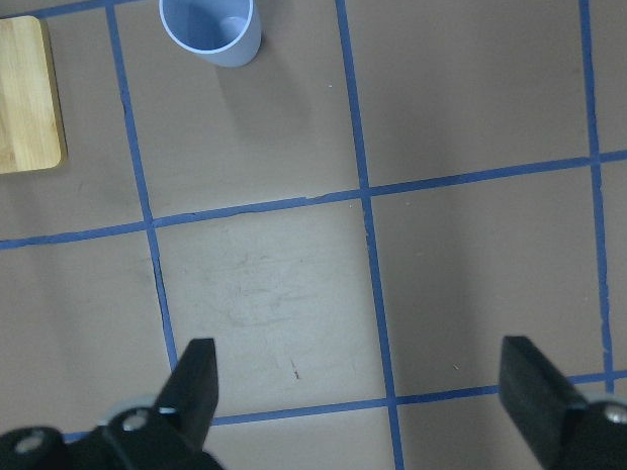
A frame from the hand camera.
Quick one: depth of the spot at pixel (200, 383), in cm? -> About 12.7 cm.
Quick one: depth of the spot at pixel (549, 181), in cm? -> About 48.9 cm.
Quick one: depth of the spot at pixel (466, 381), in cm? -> About 52.4 cm.
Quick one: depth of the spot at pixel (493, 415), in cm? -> About 52.8 cm.
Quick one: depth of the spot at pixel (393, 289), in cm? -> About 51.5 cm.
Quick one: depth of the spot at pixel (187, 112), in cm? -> About 50.6 cm.
